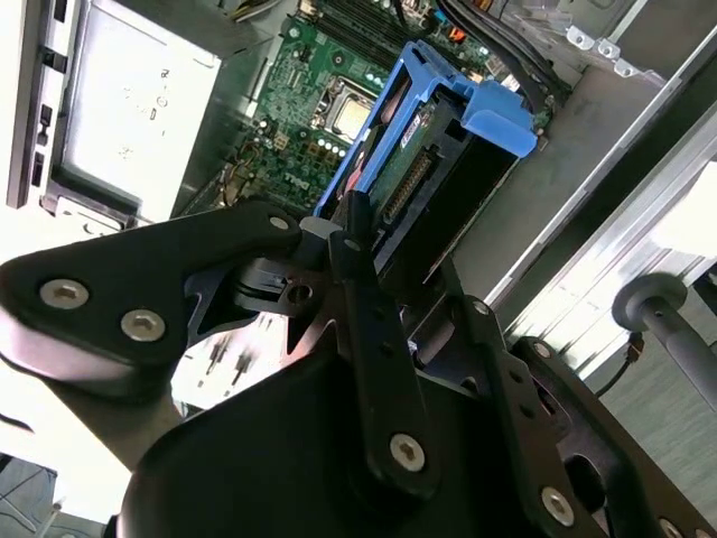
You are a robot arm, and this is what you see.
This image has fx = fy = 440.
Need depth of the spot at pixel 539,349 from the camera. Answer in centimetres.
11.9 cm

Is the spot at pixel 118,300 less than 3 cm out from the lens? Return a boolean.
false

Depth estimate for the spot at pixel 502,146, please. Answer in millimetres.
118 mm

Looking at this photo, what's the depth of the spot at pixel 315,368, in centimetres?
8.1 cm

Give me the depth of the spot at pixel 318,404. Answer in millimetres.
74 mm

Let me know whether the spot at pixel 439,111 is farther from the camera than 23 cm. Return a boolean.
false

